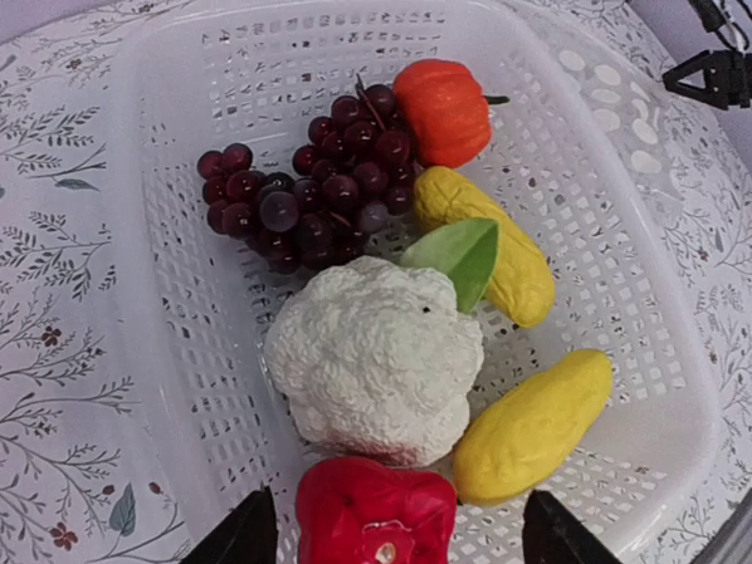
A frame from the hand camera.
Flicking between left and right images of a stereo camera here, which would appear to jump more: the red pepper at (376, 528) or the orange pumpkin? the red pepper
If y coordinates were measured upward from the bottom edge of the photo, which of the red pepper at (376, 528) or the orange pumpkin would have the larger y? the orange pumpkin
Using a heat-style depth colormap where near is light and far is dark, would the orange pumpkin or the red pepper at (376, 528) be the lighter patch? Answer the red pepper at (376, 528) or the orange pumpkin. the red pepper
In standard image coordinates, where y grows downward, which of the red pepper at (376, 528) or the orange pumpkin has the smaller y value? the orange pumpkin
